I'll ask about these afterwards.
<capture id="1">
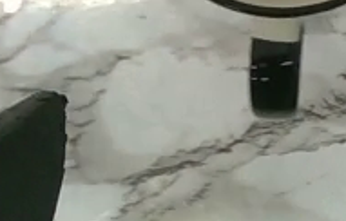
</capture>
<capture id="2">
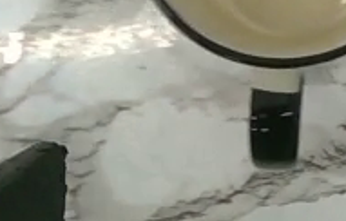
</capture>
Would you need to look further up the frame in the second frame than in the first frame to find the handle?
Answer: no
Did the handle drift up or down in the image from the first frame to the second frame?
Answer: down
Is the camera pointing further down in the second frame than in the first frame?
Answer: no
